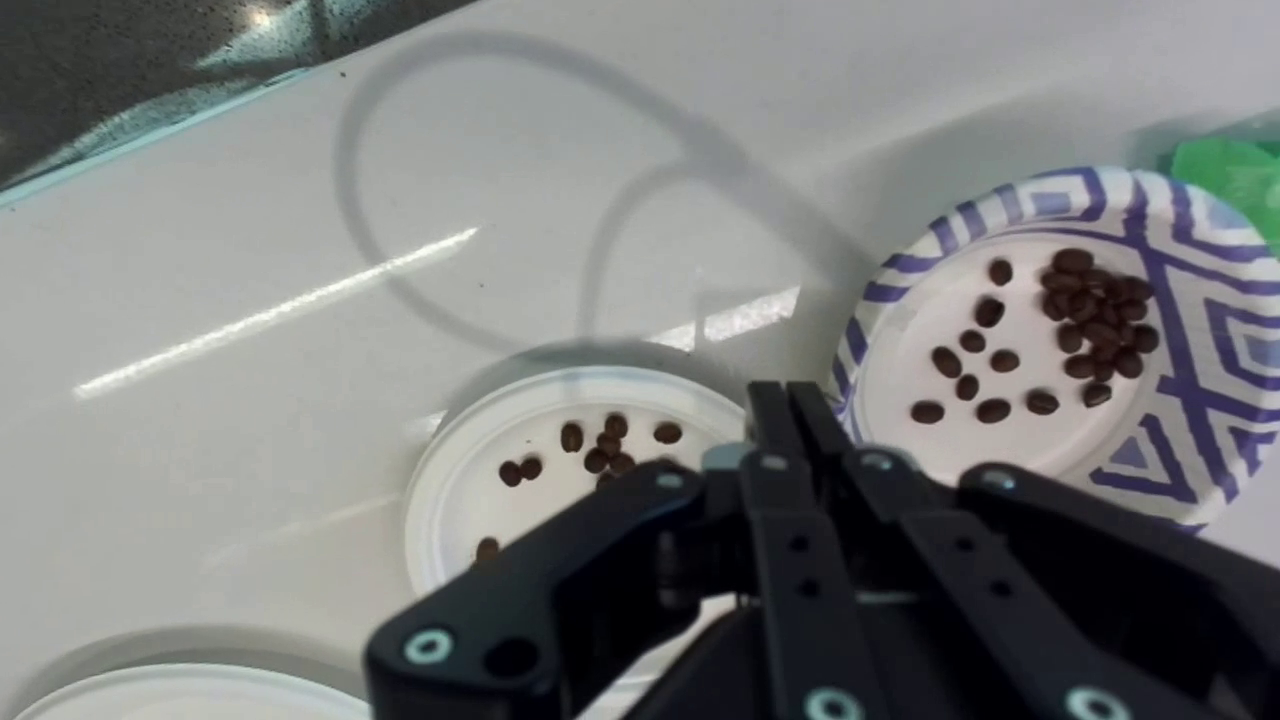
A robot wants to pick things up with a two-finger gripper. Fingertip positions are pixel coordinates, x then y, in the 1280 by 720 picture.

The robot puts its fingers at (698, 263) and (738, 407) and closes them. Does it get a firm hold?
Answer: No

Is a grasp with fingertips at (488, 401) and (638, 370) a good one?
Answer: No

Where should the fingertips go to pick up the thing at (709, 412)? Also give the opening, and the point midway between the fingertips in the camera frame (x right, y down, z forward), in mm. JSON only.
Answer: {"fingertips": [[482, 360], [537, 444]], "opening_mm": 37, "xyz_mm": [-48, 14, 258]}

